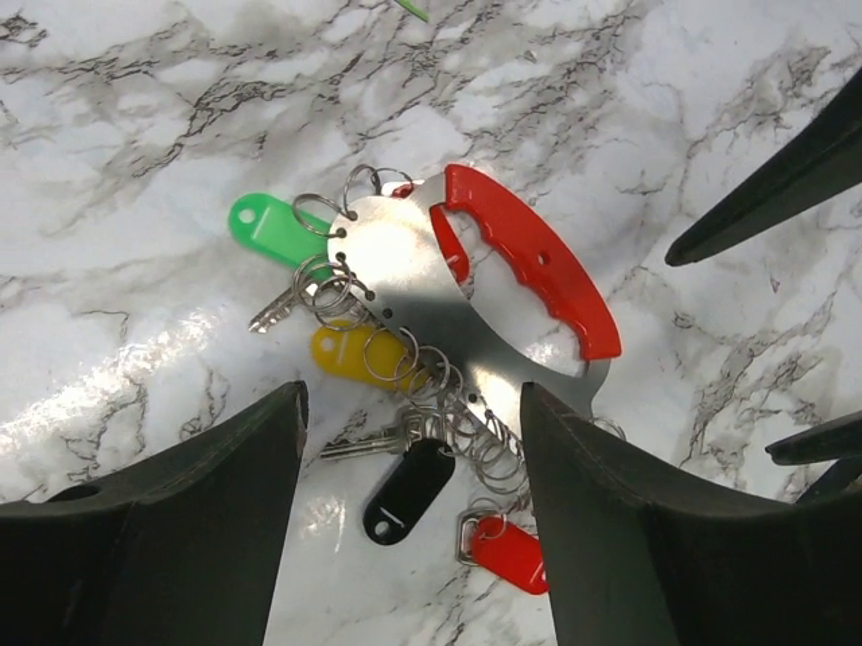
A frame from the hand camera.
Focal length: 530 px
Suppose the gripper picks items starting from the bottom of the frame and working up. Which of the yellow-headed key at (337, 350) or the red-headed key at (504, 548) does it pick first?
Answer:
The red-headed key.
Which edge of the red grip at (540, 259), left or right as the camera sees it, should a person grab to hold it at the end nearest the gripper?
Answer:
Left.
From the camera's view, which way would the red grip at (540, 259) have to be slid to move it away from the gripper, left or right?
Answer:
Right.
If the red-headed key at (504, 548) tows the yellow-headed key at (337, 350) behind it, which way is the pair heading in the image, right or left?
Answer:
Right.
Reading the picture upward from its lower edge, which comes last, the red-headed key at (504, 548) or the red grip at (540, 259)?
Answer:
The red grip.
